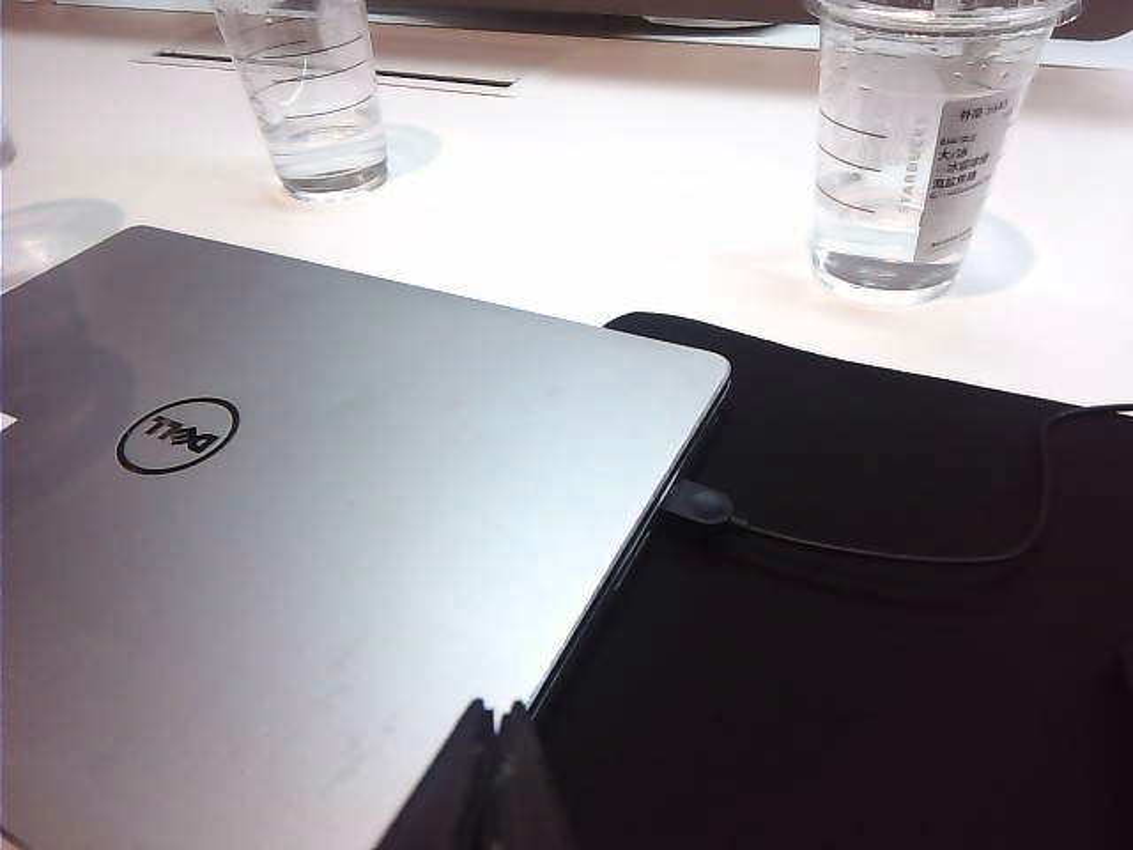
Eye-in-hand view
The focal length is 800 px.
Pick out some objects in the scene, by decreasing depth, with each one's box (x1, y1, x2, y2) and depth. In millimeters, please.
1. clear plastic cup: [214, 0, 388, 200]; 428 mm
2. clear plastic cup: [807, 0, 1080, 306]; 291 mm
3. black usb cable: [662, 404, 1133, 599]; 242 mm
4. silver dell laptop: [0, 228, 728, 850]; 239 mm
5. black desk mat: [540, 313, 1133, 850]; 207 mm

